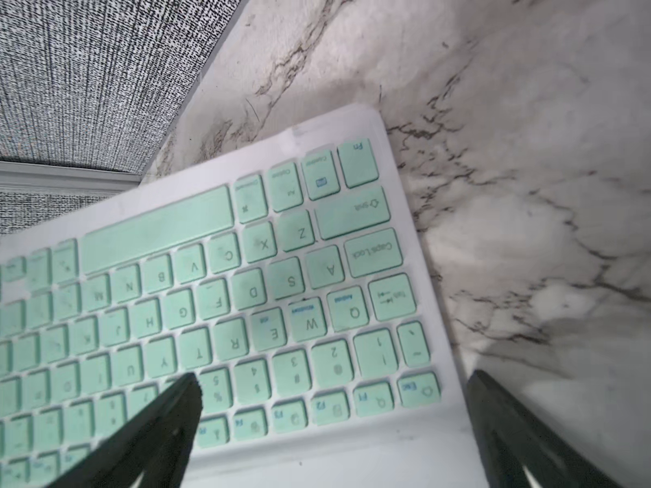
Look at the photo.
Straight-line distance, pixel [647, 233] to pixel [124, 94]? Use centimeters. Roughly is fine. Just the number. 45
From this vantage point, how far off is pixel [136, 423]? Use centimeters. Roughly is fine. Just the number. 7
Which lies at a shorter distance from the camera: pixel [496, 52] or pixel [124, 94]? pixel [496, 52]
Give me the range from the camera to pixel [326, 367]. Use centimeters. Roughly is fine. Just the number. 11
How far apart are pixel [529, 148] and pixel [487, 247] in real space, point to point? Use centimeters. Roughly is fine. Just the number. 3
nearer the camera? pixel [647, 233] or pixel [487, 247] pixel [647, 233]
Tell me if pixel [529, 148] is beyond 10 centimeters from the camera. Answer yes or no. no
